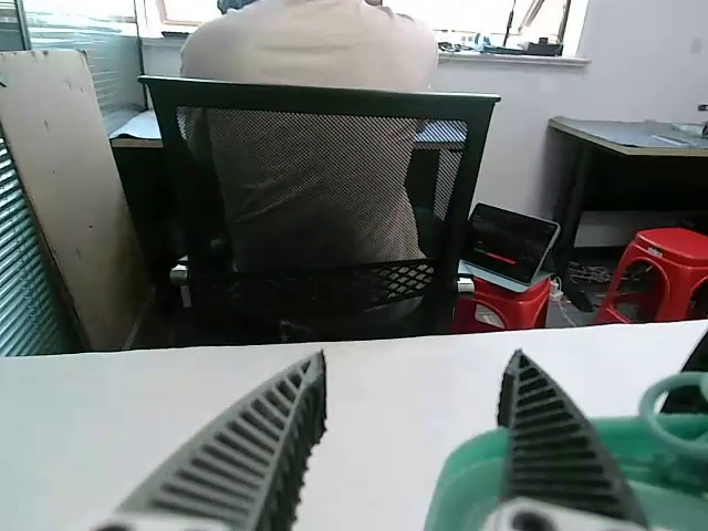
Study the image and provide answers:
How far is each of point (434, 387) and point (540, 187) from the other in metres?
2.03

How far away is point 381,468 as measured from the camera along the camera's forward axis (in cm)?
36.4

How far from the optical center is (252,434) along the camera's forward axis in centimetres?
9.7

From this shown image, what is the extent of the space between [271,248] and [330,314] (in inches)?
5.57

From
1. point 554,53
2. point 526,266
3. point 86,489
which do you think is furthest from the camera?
point 554,53

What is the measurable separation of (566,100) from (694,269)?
37.26 inches

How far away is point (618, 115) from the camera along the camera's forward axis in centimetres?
217.1

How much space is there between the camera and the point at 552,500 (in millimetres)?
85

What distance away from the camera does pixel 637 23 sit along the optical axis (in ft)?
6.64

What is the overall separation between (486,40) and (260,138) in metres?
1.80

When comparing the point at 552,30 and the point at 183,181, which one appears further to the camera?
the point at 552,30

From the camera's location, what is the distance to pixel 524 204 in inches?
90.44

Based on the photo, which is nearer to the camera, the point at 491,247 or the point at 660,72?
the point at 491,247

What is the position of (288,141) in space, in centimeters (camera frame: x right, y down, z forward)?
(-8.7, -16.5, 65.9)

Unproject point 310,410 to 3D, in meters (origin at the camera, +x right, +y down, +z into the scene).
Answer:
(-0.010, 0.032, 0.111)

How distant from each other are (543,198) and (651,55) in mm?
706

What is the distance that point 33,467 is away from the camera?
1.209ft

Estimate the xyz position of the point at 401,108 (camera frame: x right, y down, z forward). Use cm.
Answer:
(5.7, -19.0, 60.6)

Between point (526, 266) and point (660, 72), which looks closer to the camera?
point (526, 266)

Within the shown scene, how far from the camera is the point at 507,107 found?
2116mm

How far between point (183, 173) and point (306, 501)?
0.48m

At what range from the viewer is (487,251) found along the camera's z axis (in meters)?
1.40

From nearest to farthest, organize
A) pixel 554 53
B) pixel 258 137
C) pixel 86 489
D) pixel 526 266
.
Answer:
1. pixel 86 489
2. pixel 258 137
3. pixel 526 266
4. pixel 554 53
